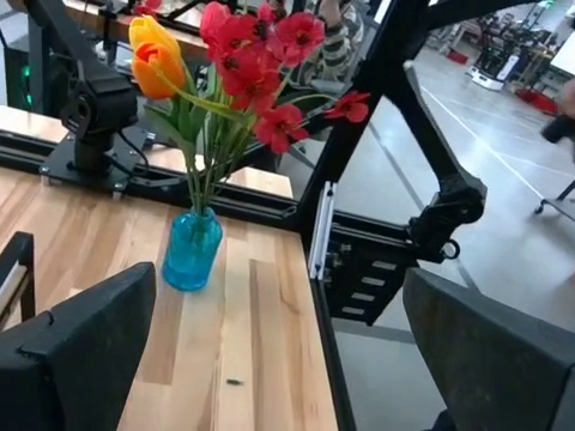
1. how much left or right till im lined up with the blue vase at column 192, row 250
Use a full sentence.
The lateral shift required before the jaws line up with the blue vase at column 192, row 250 is 82 mm to the left.
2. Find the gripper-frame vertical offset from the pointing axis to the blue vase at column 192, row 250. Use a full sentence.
The TCP, moving up or down in the tool frame to center on the blue vase at column 192, row 250, needs to go 143 mm down.
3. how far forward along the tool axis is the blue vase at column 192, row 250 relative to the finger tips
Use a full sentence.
In the gripper's forward direction, the gap from the tips to the blue vase at column 192, row 250 measures 334 mm.
